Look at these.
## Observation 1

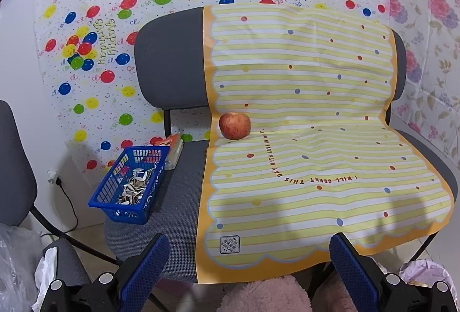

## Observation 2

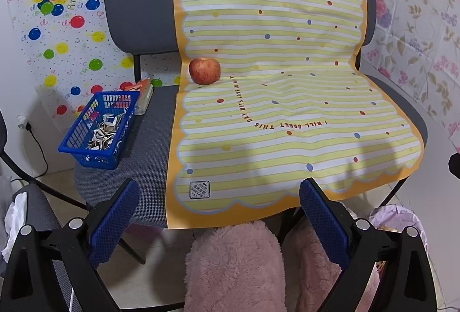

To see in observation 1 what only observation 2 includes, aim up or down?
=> down
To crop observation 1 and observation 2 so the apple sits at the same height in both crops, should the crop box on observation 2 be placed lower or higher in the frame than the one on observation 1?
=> higher
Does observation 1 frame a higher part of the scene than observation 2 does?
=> yes
